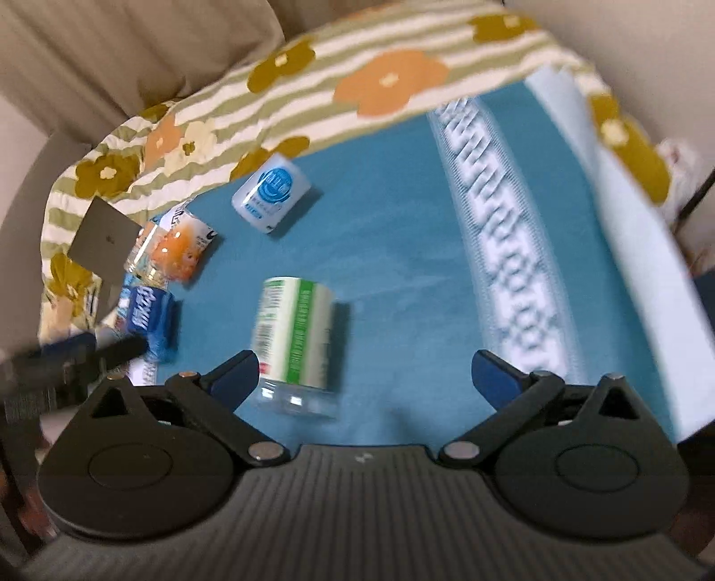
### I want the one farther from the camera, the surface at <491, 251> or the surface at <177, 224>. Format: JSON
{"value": "surface at <177, 224>"}

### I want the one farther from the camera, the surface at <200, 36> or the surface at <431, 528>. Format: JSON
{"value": "surface at <200, 36>"}

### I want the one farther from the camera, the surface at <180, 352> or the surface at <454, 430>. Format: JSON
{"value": "surface at <180, 352>"}

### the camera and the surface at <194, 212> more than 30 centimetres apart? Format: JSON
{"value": true}

